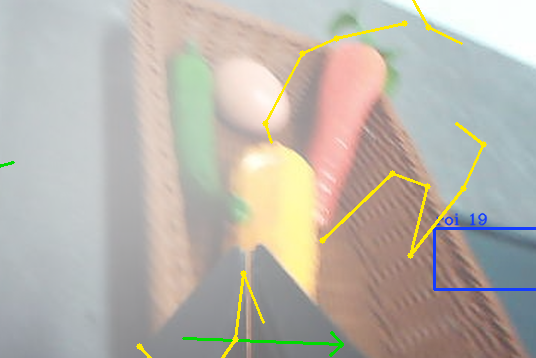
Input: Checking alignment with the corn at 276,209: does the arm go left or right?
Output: Right.
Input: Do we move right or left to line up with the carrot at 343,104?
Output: Right.
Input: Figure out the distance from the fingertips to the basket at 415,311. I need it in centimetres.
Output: 27.6 cm.
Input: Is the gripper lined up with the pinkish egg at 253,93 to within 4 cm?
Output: Nope.
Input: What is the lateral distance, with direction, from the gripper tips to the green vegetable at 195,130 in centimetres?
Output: 3.1 cm left.
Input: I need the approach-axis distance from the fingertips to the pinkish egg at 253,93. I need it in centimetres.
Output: 29.6 cm.
